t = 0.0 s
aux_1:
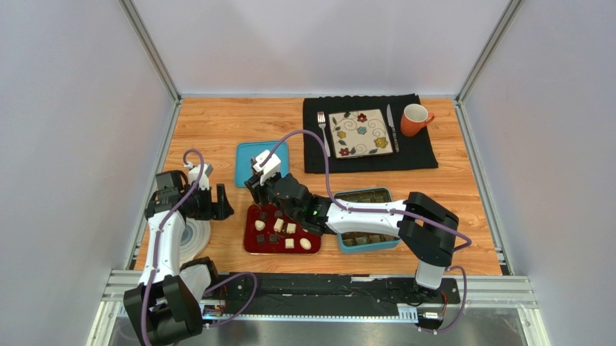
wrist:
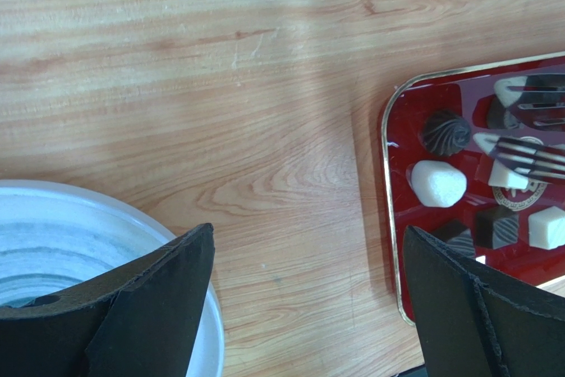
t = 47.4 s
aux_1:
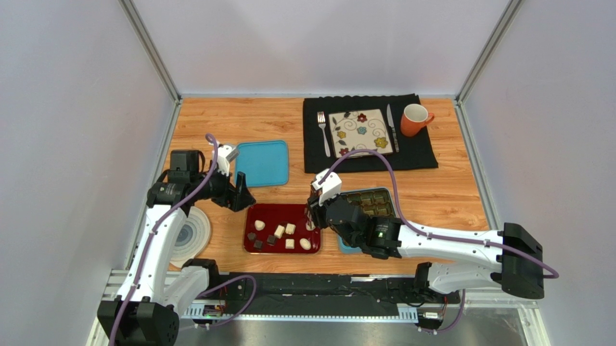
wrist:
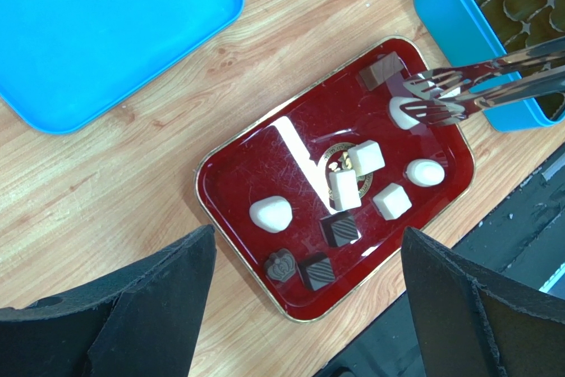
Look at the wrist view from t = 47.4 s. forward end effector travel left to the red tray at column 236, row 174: 12.1 cm.
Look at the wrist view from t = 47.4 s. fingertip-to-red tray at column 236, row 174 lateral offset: 6.1 cm left.
